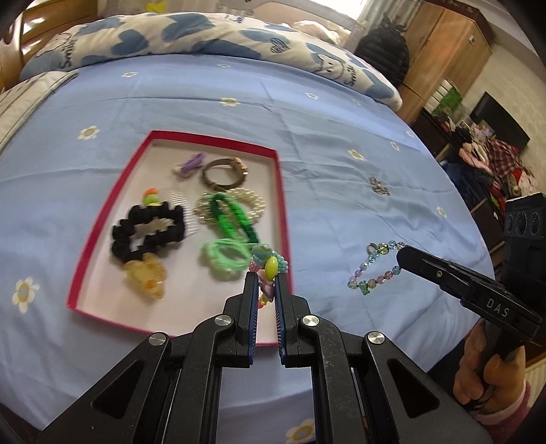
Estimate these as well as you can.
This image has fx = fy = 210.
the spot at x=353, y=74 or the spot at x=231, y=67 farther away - The spot at x=353, y=74.
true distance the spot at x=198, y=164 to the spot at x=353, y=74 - 995 mm.
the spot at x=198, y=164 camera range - 289 mm.
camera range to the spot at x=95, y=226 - 166 mm.
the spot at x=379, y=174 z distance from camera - 476 mm.
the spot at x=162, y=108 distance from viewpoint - 357 mm.
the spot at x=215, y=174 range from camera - 300 mm.
